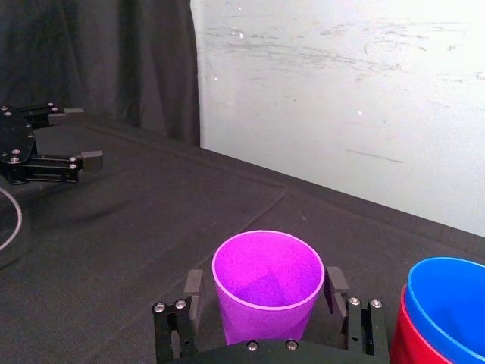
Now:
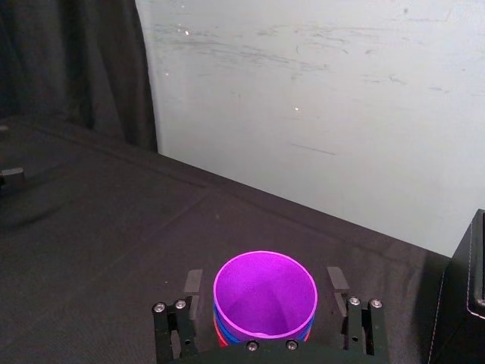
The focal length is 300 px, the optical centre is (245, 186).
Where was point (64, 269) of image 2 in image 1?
[143, 269]
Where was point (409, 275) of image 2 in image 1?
out of view
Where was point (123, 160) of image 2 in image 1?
[183, 158]
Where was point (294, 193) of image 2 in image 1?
hidden
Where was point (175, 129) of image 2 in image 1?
[220, 135]
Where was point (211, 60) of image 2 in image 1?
[266, 62]
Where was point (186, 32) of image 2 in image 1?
[241, 35]
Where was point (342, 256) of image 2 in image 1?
hidden
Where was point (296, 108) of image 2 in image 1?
[360, 112]
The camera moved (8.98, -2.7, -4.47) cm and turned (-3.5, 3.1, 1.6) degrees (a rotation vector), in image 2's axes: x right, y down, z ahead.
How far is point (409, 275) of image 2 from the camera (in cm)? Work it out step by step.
Match in image 1: out of view, so can't triangulate
Depth ≈ 33.0 cm
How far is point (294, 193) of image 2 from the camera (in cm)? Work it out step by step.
Match in image 1: hidden, so can't triangulate
Depth ≈ 79.4 cm
